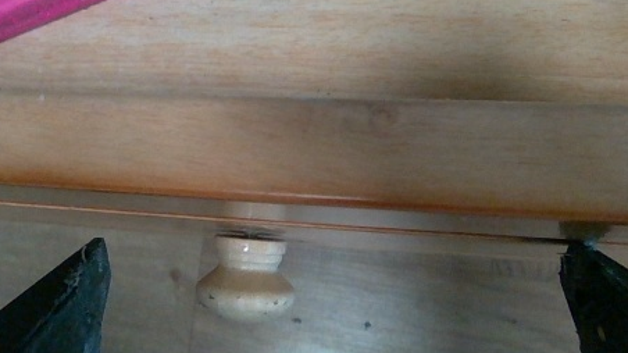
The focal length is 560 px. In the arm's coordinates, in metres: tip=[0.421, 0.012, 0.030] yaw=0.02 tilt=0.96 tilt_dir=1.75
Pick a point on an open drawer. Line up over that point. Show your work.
Open drawer: pixel (281, 160)
Where the gripper would land: (323, 251)
Offset right in the picture: about -0.001 m
Offset up in the picture: about 0.006 m
Picture right, in the arm's axes = (cos(yaw), sin(yaw)) = (cos(0.02), sin(0.02)) = (1.000, 0.020)
Picture up, in the arm's axes = (-sin(yaw), cos(yaw)) = (-0.020, 1.000)
Move = offset right * picture right + offset up * picture up = -0.001 * (1.000, 0.020) + 0.006 * (-0.020, 1.000) = (-0.001, 0.006) m
Goal = tip + move = (0.421, 0.012) + (-0.001, 0.006) = (0.420, 0.018) m
Distance to move = sqrt((-0.001)^2 + 0.006^2) = 0.006 m
Already lined up (within 0.02 m)? 0.006 < 0.02, so yes
